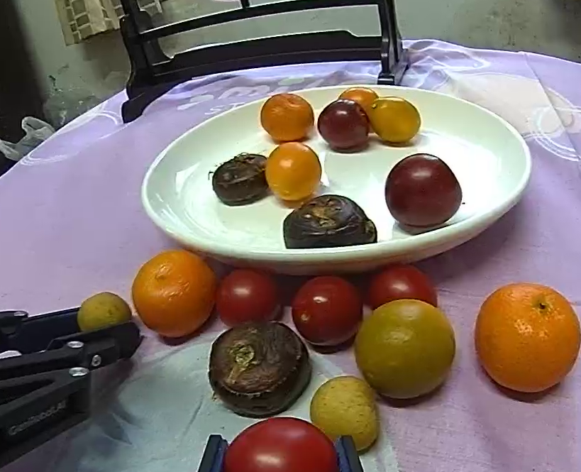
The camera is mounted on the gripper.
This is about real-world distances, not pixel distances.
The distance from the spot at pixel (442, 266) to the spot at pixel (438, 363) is 8 centimetres.
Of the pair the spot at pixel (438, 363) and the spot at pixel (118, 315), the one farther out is the spot at pixel (118, 315).
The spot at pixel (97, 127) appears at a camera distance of 55 centimetres.
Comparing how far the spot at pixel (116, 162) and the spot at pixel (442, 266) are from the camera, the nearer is the spot at pixel (442, 266).
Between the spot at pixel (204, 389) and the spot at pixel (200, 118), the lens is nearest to the spot at pixel (204, 389).
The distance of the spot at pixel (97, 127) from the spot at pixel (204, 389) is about 48 centimetres.
